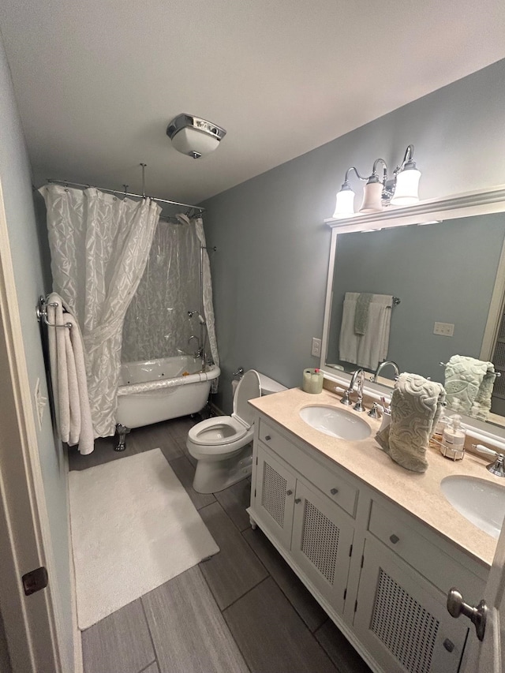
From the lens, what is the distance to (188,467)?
7.46 ft

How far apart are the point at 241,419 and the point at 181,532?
87 centimetres

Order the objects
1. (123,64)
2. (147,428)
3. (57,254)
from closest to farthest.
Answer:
(123,64), (57,254), (147,428)

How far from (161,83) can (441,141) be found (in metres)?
1.31

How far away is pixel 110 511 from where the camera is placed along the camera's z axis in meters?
1.83

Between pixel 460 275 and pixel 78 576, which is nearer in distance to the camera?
pixel 460 275

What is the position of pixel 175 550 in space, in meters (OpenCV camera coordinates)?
(-0.46, 1.28, 1.58)

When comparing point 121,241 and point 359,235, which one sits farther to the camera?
point 121,241

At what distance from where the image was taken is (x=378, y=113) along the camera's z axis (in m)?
1.38

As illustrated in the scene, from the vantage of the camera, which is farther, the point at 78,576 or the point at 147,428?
the point at 147,428

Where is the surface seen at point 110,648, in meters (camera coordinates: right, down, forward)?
(-0.62, 1.36, 1.15)

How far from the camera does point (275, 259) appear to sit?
83.7 inches

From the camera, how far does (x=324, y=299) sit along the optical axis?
1.79 metres

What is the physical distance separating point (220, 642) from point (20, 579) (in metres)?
1.11

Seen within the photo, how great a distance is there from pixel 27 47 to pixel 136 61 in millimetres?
415

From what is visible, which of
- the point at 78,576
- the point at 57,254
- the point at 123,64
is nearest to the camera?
the point at 123,64

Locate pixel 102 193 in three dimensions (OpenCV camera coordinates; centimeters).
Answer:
(-119, -113, 209)

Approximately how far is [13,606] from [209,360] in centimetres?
268

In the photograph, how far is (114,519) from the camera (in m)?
1.77

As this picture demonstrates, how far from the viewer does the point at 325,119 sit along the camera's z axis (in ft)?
4.75

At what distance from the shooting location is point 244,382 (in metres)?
2.31

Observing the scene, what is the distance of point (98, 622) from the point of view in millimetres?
1238

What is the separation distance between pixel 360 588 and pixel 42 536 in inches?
45.2
